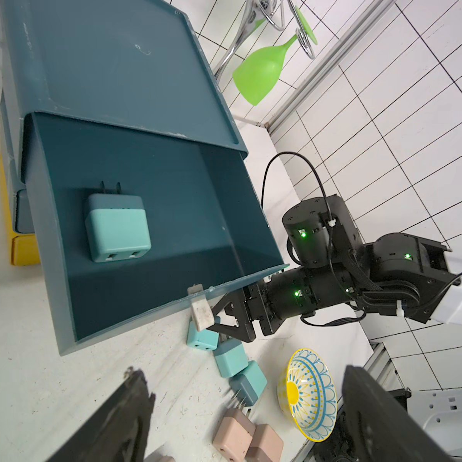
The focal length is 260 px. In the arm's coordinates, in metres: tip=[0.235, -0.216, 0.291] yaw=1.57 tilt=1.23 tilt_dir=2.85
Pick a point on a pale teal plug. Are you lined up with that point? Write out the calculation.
Pale teal plug: pixel (117, 228)
Spot straight below the gripper: (70, 420)
Error right in the image ≈ -0.042 m, ignoring height (the point only appears right of the landing spot because of the viewpoint)
Error up in the image ≈ 0.100 m
Image right, in the arm's axes = (cos(yaw), sin(yaw)) = (cos(1.57), sin(1.57)) = (0.001, 1.000)
Image up, in the arm's axes = (-sin(yaw), cos(yaw)) = (-1.000, 0.001)
Move = error right · image right + error up · image up = -0.042 · (0.001, 1.000) + 0.100 · (-1.000, 0.001) = (-0.100, -0.042) m
Goal = tip + move = (0.235, -0.216) + (-0.100, -0.042) = (0.135, -0.258) m
Distance to move = √((-0.100)² + (-0.042)²) = 0.108 m
Lined up (within 0.02 m)? 0.108 ≥ 0.02, so no
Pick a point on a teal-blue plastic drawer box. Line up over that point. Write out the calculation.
Teal-blue plastic drawer box: pixel (117, 111)
Spot straight below the gripper: (70, 420)
Error right in the image ≈ -0.072 m, ignoring height (the point only appears right of the landing spot because of the viewpoint)
Error up in the image ≈ 0.158 m
Image right, in the arm's axes = (cos(yaw), sin(yaw)) = (cos(1.57), sin(1.57)) = (0.001, 1.000)
Image up, in the arm's axes = (-sin(yaw), cos(yaw)) = (-1.000, 0.001)
Move = error right · image right + error up · image up = -0.072 · (0.001, 1.000) + 0.158 · (-1.000, 0.001) = (-0.158, -0.072) m
Goal = tip + move = (0.235, -0.216) + (-0.158, -0.072) = (0.077, -0.288) m
Distance to move = √((-0.158)² + (-0.072)²) = 0.174 m
Lined up before moving (within 0.02 m)? 0.174 ≥ 0.02, so no
